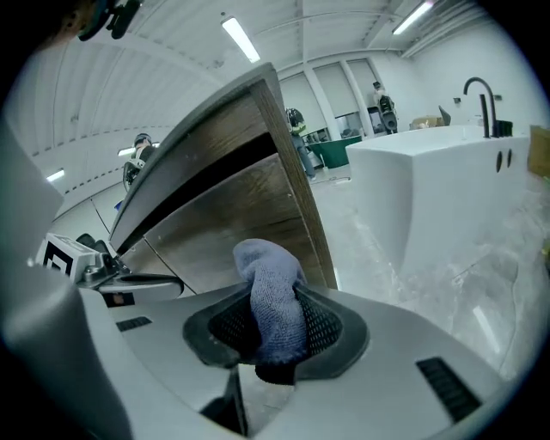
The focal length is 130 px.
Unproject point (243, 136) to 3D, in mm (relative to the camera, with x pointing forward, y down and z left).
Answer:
(123, -90, 35)

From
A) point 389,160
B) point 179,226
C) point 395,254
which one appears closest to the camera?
point 179,226

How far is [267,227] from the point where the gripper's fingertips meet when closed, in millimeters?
83

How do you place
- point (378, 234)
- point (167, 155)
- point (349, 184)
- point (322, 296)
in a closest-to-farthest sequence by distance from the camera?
point (322, 296)
point (167, 155)
point (378, 234)
point (349, 184)

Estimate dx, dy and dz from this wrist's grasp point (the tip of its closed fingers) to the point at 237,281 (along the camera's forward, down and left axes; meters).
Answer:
(0.148, 0.076, 0.074)

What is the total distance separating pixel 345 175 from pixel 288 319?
2.38m

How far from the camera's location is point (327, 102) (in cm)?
245.8

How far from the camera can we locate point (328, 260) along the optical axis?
194 millimetres

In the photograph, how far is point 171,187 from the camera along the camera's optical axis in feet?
0.53

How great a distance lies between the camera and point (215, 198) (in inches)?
6.52

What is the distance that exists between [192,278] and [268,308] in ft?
1.01

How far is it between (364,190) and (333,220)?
0.46 m

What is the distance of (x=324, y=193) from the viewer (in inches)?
67.15

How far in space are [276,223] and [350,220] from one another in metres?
1.09

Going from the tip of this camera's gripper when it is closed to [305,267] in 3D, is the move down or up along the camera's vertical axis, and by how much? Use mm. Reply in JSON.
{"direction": "down", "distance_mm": 27}

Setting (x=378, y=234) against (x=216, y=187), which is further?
(x=378, y=234)

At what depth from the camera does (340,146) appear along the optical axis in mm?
2360

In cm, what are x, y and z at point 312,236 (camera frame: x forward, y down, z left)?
(17.6, 2.3, -5.0)

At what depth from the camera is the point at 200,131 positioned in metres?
0.12

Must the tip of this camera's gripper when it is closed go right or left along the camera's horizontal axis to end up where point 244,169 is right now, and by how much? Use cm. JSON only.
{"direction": "left", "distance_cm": 3.0}

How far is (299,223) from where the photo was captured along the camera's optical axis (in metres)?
0.17

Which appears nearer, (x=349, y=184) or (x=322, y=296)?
(x=322, y=296)

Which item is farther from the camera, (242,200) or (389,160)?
(389,160)

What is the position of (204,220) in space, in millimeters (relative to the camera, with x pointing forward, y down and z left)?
(187, 0, 111)

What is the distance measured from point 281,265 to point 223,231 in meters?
0.13

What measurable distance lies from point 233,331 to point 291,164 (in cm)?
15.3

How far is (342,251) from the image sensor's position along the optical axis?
0.83 metres
